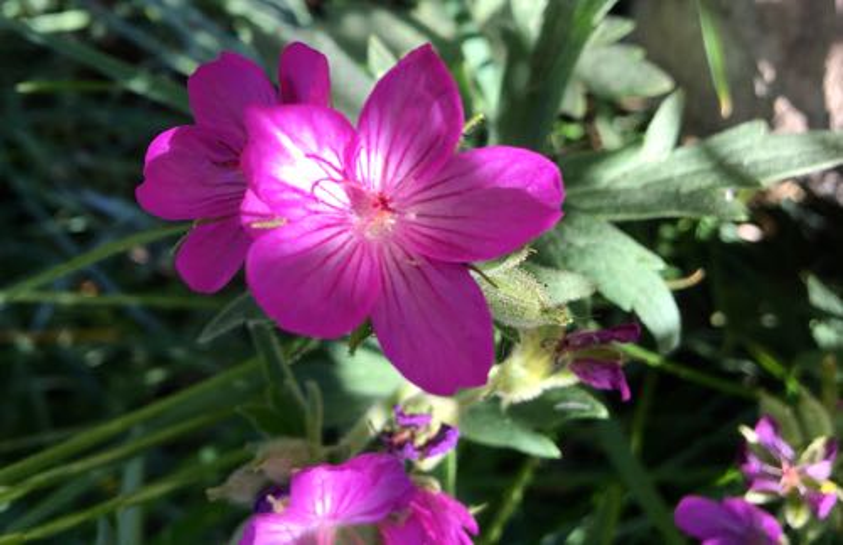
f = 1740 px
depth to the green stem @ (688, 372): 19.8 centimetres
the magenta petal @ (481, 205) distance to camera: 14.7 centimetres
pixel (263, 201) depth estimate: 14.6 centimetres
